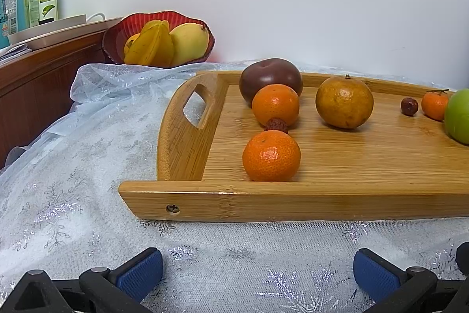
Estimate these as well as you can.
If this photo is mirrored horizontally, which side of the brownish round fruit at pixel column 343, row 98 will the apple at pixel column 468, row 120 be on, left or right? left
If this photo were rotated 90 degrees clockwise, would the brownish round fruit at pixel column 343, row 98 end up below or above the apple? above
